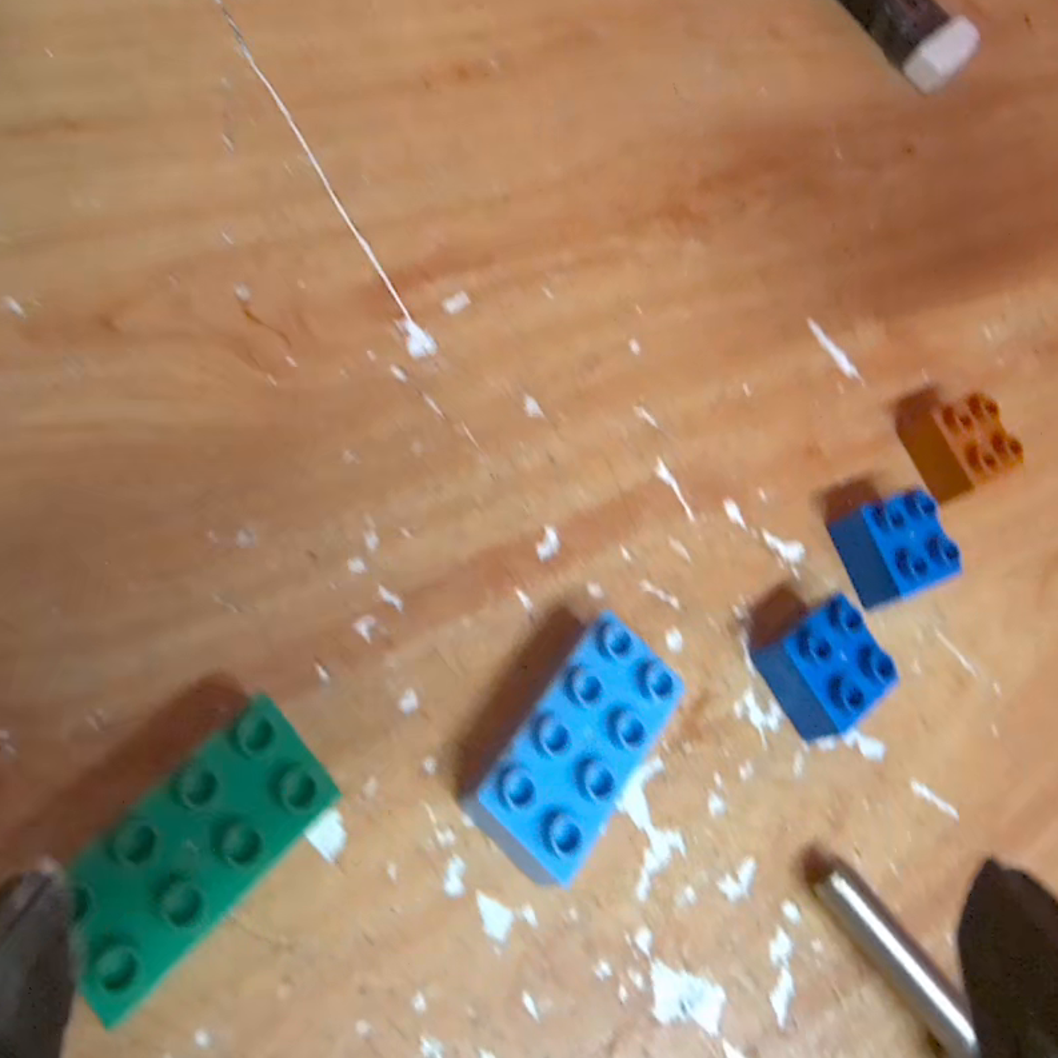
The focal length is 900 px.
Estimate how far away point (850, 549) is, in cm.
31.9
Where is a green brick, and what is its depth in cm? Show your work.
Location: (174, 867)
Edge pixels: (134, 810), (232, 906)
Size in the image = √((232 − 134)² + (906 − 810)²) = 137 px
True size ≈ 3.0 cm
Distance = focal length × true size ÷ size in the image = 900 × 3.0 ÷ 137 = 19.7 cm
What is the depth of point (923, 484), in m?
0.351
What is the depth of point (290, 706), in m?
0.242
